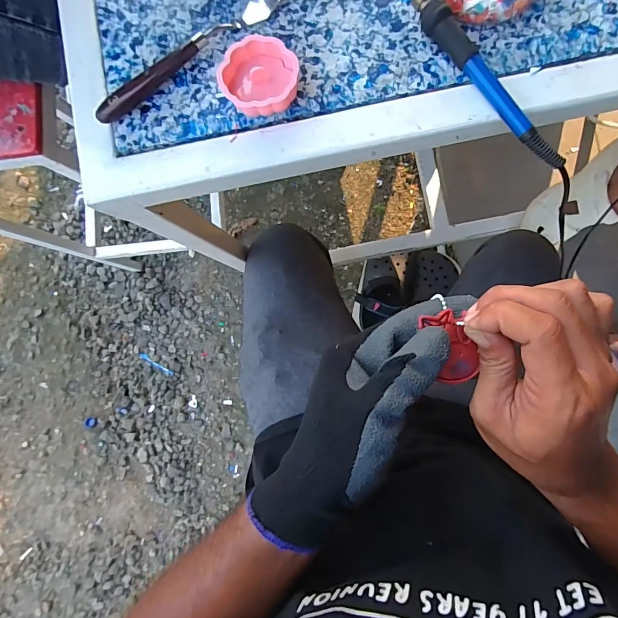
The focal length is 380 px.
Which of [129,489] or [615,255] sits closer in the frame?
[615,255]

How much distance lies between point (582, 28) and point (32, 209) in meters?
1.413

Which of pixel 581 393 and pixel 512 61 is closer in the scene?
pixel 581 393

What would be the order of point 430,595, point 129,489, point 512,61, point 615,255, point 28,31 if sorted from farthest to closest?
point 129,489
point 615,255
point 28,31
point 512,61
point 430,595

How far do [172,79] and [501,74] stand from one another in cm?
25.4

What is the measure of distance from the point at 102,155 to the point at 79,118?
0.038m

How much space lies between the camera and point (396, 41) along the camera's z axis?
28.4cm

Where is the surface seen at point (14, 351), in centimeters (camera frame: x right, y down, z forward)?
(-84.7, 11.9, 120.0)

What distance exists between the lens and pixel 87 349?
3.843 ft

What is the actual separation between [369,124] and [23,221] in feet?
4.254

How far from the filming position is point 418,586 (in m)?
0.247

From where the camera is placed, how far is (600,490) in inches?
8.77

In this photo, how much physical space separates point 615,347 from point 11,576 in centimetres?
171.6

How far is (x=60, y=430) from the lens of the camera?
3.844ft

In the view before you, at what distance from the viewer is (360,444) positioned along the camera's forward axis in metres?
0.221

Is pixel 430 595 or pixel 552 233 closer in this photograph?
pixel 430 595

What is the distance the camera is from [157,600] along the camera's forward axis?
0.294m

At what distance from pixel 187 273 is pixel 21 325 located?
50.4cm

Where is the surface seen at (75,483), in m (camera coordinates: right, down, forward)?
(-0.649, 0.487, 1.165)

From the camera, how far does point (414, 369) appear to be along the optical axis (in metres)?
0.215

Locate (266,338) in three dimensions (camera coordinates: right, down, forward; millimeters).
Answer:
(-54, 39, 522)

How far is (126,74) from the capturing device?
1.017ft

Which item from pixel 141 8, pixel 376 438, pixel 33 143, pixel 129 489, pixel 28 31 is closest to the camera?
pixel 376 438
